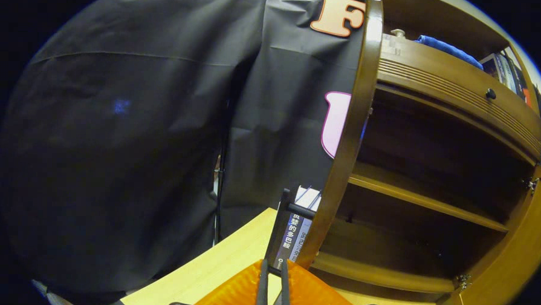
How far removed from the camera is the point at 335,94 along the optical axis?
0.589 m

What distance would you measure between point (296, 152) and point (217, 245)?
43.9 centimetres

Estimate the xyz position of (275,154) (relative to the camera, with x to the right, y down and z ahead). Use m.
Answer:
(0.019, 0.006, 0.691)

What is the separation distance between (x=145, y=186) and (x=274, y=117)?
0.461 meters

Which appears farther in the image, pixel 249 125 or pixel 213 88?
pixel 249 125

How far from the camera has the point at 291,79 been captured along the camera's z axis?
615 millimetres

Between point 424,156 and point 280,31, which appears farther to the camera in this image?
point 280,31

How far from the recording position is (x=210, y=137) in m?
0.562

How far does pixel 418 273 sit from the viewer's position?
0.303 m

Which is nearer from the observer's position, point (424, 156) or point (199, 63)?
point (199, 63)

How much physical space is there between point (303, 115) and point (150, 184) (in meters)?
0.535

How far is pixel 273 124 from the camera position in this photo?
0.645 metres

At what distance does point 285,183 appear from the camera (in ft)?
2.382

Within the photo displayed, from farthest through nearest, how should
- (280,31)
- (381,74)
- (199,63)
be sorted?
(280,31), (199,63), (381,74)

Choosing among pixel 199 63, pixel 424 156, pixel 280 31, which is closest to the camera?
pixel 199 63

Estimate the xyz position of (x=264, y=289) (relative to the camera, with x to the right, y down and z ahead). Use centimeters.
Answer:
(-0.4, 8.4, 8.1)

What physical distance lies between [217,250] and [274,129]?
1.517 feet

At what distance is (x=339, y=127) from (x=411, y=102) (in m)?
0.324

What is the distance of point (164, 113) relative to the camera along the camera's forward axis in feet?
1.263

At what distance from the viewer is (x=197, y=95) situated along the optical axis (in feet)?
1.448

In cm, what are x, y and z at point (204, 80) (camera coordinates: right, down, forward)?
(-16.6, -20.9, 43.8)

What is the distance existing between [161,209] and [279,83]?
1.951ft

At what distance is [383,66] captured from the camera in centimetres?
26.2
